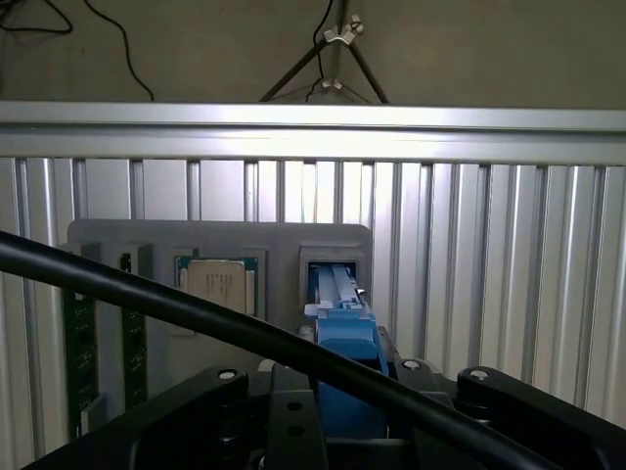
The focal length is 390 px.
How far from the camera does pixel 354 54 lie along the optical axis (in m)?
0.732

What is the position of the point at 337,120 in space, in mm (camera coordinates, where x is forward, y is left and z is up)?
(260, -17, 80)

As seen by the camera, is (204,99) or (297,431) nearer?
(297,431)

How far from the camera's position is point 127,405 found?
0.842ft

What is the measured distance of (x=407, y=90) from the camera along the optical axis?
43.65 inches

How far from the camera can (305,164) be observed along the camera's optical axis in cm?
26.4

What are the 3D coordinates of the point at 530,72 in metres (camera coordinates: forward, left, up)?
(1.110, -0.636, 0.484)

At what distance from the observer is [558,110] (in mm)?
261

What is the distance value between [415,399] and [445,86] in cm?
118.9

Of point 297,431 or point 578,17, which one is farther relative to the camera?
point 578,17

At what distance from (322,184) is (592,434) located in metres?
0.208

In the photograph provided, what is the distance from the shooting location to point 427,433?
0.253ft

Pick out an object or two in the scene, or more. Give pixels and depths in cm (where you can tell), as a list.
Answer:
- holder [294,246]: 25.7 cm
- black cable [197,315]

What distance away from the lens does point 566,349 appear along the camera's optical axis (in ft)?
0.905

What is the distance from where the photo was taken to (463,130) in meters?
0.263

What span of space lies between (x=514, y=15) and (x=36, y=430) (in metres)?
1.391

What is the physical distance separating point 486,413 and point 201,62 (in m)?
1.176

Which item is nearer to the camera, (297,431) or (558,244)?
(297,431)
